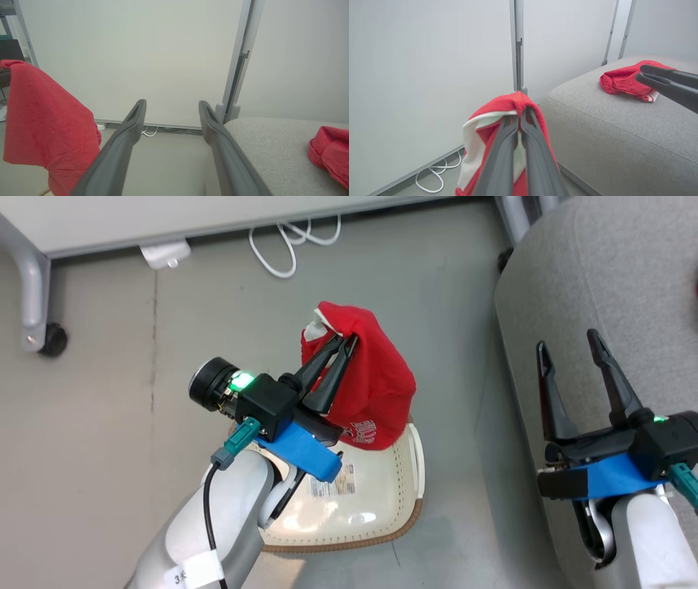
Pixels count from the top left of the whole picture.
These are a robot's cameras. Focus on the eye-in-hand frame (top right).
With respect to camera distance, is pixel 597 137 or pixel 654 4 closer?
pixel 597 137

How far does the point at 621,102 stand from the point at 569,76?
75.0 centimetres

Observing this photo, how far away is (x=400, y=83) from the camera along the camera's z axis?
43.6 centimetres

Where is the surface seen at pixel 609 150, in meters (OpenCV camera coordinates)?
(0.222, 0.135, 0.371)

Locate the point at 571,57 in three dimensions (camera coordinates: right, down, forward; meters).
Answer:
(0.357, -0.299, 1.065)

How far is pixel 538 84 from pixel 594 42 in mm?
707

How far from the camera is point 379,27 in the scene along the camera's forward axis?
359 millimetres

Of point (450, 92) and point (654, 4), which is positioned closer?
point (450, 92)

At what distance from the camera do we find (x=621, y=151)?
35.0 cm

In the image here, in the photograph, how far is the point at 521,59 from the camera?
75.0 centimetres

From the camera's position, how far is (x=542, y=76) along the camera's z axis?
0.917 m

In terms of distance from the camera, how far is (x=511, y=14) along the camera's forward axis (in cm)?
62.3

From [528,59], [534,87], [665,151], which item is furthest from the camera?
[534,87]

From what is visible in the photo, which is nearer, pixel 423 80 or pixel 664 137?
pixel 664 137

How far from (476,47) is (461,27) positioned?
8.7cm

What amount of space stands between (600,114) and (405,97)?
601mm

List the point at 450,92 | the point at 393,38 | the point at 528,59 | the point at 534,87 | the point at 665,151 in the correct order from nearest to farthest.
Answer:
1. the point at 665,151
2. the point at 393,38
3. the point at 450,92
4. the point at 528,59
5. the point at 534,87

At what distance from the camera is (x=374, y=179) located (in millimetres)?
468

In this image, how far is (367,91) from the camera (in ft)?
1.268

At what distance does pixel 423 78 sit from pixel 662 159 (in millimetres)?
683

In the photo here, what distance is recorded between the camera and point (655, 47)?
1.000 metres

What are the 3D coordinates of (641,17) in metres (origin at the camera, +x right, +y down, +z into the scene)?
(0.874, -0.598, 1.019)

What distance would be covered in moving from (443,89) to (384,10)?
0.910ft
